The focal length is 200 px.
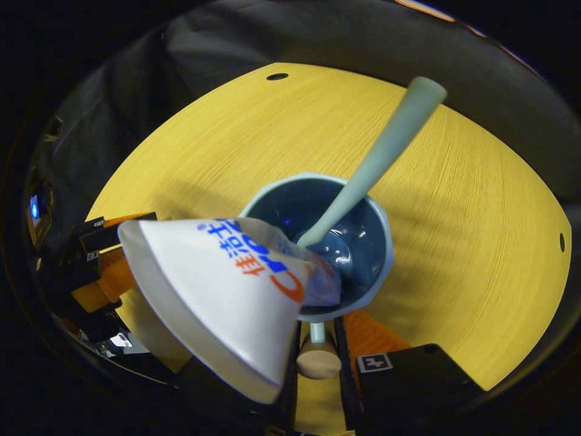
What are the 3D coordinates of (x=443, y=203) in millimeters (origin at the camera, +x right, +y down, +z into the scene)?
(173, -20, 171)

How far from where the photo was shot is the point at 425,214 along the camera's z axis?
0.171 meters

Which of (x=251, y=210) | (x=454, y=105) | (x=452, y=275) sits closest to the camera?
(x=251, y=210)

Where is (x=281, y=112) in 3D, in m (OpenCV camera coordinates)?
(-0.020, -0.185, 0.261)

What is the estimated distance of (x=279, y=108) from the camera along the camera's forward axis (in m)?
0.267

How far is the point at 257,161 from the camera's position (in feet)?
0.749

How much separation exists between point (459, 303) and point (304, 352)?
7.19 inches

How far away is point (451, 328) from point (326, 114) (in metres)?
0.353

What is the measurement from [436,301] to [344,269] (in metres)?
0.115

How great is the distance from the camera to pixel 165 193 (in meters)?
0.237

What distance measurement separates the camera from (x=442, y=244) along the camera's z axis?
6.11 inches

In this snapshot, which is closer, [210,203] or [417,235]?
[417,235]

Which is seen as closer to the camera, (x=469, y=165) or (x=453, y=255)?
(x=453, y=255)

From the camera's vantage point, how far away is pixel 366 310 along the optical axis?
0.488 ft

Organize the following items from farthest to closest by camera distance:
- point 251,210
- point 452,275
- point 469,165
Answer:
point 469,165
point 452,275
point 251,210

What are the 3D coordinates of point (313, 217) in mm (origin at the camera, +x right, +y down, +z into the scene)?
(17, 0, 140)

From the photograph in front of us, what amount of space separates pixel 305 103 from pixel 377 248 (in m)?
0.288

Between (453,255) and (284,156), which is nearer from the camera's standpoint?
(453,255)

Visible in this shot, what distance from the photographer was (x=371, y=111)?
0.240 metres

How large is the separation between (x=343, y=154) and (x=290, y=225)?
0.134 meters

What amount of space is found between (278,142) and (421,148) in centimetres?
19.4

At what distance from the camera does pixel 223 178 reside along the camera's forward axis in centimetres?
22.7

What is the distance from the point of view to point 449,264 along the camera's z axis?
14.5 cm
